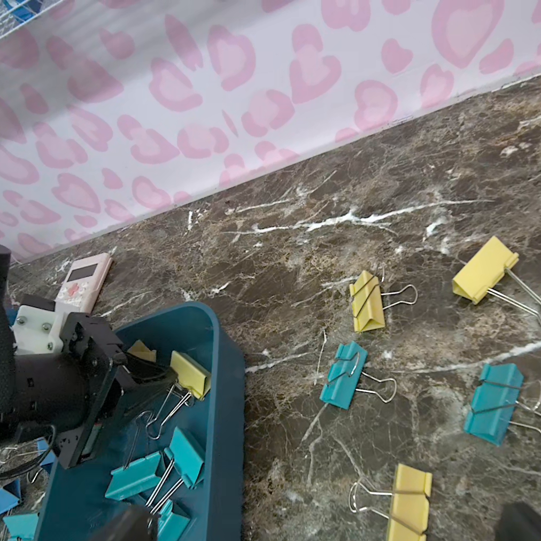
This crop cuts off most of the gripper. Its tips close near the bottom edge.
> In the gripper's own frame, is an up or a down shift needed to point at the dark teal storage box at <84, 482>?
down
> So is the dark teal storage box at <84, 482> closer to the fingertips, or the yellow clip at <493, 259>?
yellow clip
